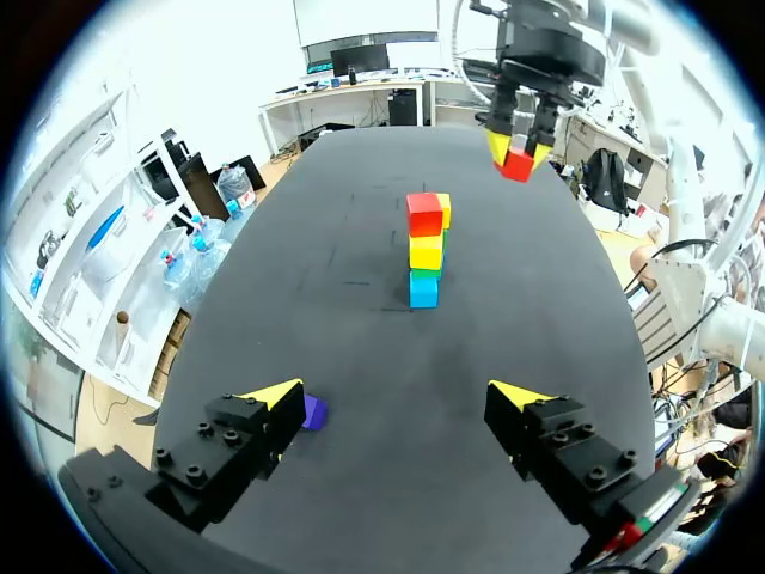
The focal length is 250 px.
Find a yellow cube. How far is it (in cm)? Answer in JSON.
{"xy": [426, 250], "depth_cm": 23.0}
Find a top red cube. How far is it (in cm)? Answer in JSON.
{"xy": [423, 206], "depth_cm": 21.5}
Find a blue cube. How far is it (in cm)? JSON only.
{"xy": [423, 287], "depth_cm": 27.2}
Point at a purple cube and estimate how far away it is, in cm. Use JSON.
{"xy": [314, 405], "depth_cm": 20.4}
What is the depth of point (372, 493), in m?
0.178
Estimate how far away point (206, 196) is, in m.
1.350
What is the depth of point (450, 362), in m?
0.252
